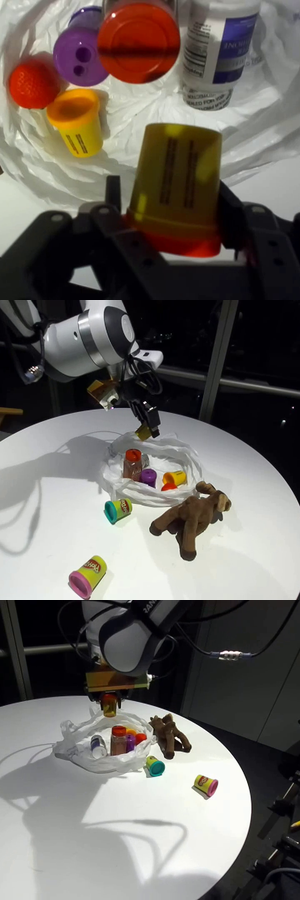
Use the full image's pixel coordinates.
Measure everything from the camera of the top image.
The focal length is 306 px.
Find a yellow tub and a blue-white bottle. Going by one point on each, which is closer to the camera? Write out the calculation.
Yellow tub: pixel (176, 167), depth ~ 13.9 cm
Blue-white bottle: pixel (220, 50), depth ~ 21.6 cm
Compare the depths: 13.9 < 21.6
Answer: yellow tub
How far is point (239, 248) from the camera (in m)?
0.124
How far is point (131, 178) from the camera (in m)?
0.335
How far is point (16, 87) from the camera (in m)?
0.263
